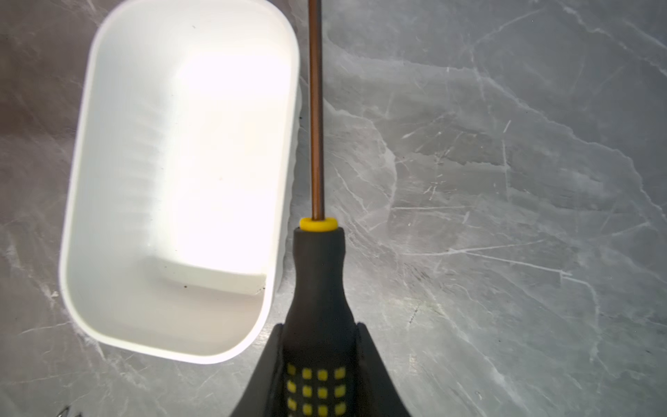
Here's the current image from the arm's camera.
camera range to pixel (503,74) ... 21.0 cm
pixel (431,274) distance to camera ... 20.8 cm
pixel (482,252) z distance from camera ... 20.5 cm
